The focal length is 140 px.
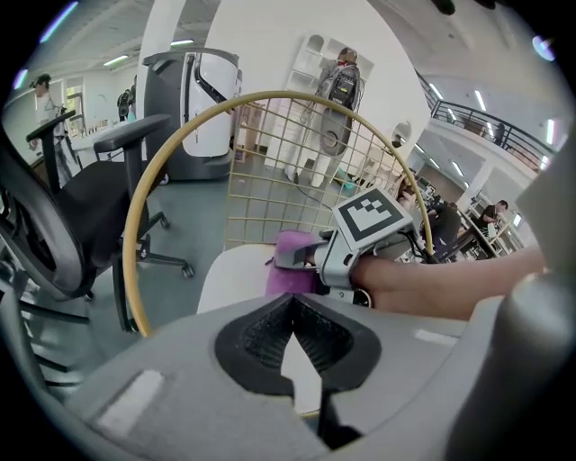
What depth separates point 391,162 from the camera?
182.8cm

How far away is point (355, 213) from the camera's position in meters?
0.13

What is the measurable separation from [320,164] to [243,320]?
1.64m

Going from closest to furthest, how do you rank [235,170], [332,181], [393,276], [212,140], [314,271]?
[393,276]
[314,271]
[212,140]
[235,170]
[332,181]

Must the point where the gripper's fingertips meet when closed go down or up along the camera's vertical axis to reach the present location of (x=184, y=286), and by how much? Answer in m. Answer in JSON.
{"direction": "down", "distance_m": 0.207}

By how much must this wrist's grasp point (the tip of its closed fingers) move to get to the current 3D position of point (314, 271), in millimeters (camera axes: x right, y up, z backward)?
(25, -2, -65)

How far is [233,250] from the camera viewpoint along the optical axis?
0.22m

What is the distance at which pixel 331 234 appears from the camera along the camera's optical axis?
0.499 ft

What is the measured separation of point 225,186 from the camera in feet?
3.53

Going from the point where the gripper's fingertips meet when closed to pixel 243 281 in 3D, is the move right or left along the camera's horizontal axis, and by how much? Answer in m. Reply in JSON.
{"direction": "left", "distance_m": 0.078}

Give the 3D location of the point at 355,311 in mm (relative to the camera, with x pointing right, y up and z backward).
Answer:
(39, -48, -69)

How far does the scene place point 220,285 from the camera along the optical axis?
17.0 cm

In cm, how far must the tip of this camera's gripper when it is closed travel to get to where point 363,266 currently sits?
6.6

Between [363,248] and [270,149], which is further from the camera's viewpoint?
[270,149]

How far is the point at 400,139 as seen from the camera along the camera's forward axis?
190.2 centimetres

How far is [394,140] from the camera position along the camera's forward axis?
6.306 feet

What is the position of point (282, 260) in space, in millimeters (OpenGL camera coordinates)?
(-11, -45, -195)

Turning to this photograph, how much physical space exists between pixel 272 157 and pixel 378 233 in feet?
5.71

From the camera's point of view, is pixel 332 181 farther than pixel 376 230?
Yes

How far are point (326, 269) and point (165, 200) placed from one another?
1169 millimetres

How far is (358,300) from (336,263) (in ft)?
0.15

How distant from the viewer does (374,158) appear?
6.394ft

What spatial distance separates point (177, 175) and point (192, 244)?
2.264 feet

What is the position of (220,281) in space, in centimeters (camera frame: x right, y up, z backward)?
(-9.8, -7.3, -17.3)

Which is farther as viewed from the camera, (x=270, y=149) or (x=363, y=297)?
(x=270, y=149)

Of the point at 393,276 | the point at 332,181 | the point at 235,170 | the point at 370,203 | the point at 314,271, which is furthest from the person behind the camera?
the point at 332,181

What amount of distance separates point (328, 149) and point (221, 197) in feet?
3.22
